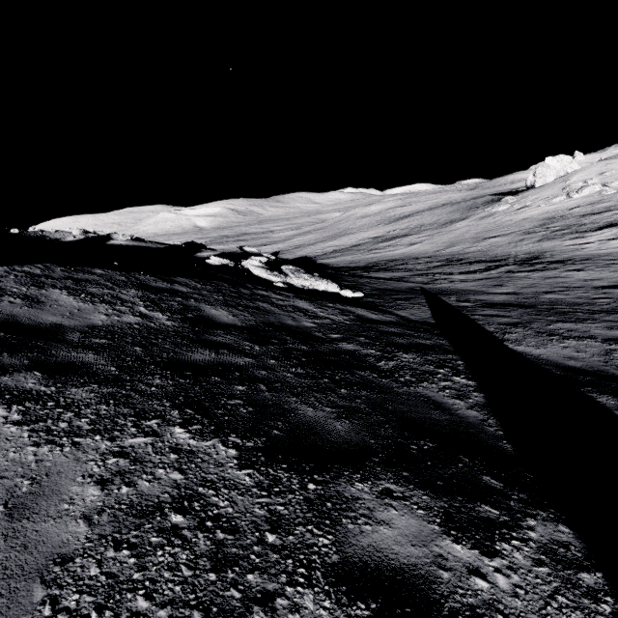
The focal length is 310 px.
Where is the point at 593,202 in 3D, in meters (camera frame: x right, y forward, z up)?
(25.06, 27.23, 9.40)

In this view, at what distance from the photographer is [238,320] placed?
6758 mm

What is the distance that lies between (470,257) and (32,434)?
2444cm

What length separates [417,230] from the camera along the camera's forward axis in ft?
133

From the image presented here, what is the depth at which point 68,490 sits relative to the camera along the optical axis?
2160mm

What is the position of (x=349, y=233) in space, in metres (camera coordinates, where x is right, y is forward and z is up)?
(7.40, 57.09, 14.01)

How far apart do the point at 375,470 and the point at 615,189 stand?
3882cm

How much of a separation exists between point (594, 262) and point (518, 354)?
14.0 meters

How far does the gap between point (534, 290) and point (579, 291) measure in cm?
143

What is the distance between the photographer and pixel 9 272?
6355 millimetres

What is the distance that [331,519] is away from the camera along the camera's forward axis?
2229mm

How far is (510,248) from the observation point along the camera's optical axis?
22266 millimetres

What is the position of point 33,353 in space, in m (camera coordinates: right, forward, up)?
(-3.42, 3.84, -0.56)

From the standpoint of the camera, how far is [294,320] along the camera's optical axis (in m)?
7.64

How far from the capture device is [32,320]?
4.84 meters

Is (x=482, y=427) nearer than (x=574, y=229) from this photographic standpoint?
Yes

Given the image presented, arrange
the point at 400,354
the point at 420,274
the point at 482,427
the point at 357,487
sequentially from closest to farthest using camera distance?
the point at 357,487
the point at 482,427
the point at 400,354
the point at 420,274

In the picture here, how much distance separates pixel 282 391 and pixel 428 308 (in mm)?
8019

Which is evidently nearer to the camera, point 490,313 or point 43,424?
point 43,424

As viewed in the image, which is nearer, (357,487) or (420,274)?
(357,487)

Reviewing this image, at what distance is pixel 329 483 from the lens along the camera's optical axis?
99.9 inches

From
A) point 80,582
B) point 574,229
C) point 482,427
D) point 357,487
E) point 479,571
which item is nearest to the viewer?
point 80,582

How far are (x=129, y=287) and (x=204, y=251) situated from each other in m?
22.3
